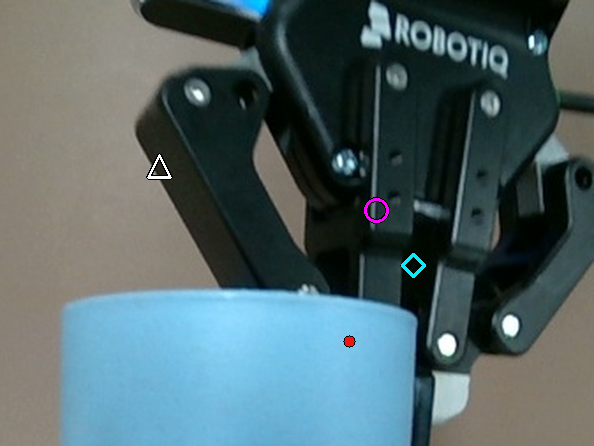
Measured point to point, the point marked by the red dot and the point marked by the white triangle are 64 mm apart.
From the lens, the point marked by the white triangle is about 155 mm away.
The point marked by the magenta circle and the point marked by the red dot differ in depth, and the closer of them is the point marked by the red dot.
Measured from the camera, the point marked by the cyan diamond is 163 mm away.
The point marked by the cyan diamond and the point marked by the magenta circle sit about 19 mm from each other.
